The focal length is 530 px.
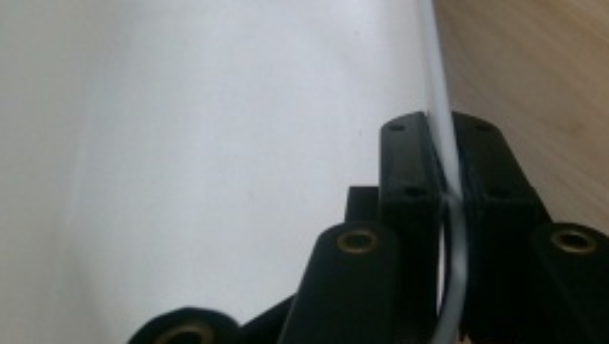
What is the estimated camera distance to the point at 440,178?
8.6cm

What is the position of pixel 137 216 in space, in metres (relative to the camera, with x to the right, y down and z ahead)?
(-0.074, 0.020, 0.254)

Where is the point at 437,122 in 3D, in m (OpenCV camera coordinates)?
(0.024, -0.009, 0.091)

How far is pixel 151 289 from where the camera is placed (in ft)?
0.78

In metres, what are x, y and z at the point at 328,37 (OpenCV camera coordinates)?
(0.012, -0.066, 0.257)

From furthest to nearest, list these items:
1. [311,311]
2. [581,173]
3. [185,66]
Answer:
[185,66] → [581,173] → [311,311]

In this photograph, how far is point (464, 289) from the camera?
7.7 centimetres

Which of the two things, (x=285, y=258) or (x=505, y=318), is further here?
(x=285, y=258)

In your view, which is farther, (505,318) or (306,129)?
(306,129)

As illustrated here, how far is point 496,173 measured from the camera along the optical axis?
0.08m

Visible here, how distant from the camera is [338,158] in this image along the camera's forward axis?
0.766 feet

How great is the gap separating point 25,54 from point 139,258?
10.7 centimetres

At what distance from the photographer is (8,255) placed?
0.781 ft

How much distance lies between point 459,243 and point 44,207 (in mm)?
225

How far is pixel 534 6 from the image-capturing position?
0.26 meters

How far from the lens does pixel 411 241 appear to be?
0.254 ft

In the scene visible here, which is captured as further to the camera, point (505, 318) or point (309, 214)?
point (309, 214)

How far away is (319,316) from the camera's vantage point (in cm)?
6.0

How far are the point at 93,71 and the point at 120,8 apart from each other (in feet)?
0.12

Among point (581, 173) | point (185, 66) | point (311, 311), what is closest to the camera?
point (311, 311)

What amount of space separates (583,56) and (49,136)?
0.26 m

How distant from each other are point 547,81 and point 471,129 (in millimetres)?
173

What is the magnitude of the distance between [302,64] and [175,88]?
6.5cm
